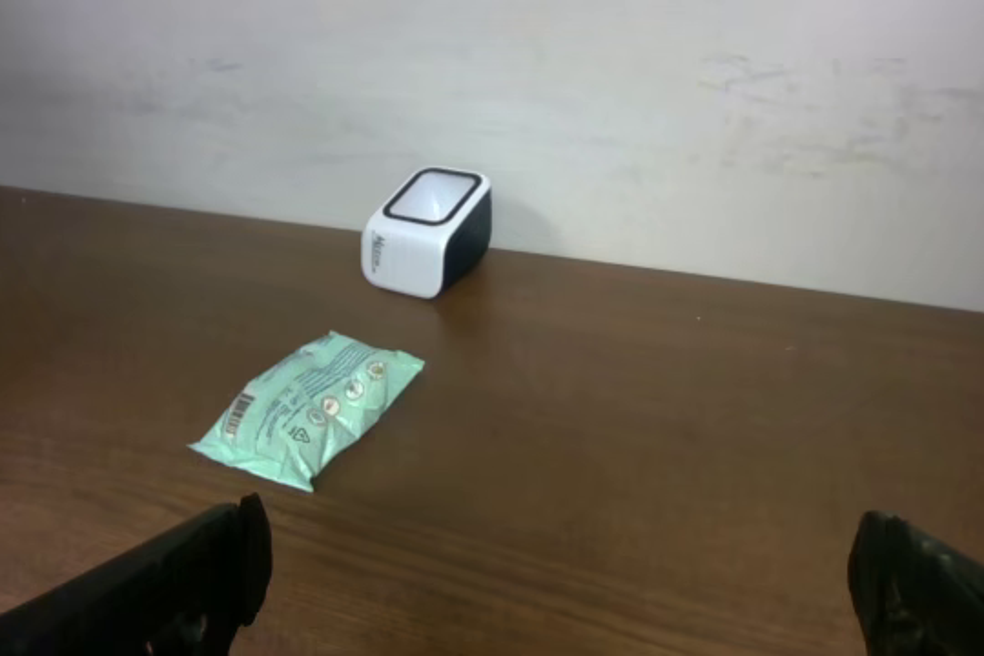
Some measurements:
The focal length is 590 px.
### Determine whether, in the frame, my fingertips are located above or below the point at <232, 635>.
above

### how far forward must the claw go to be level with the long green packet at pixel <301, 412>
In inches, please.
8.3

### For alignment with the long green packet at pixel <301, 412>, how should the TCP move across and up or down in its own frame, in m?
left by 0.139; down by 0.113

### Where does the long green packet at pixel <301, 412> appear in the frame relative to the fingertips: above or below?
above

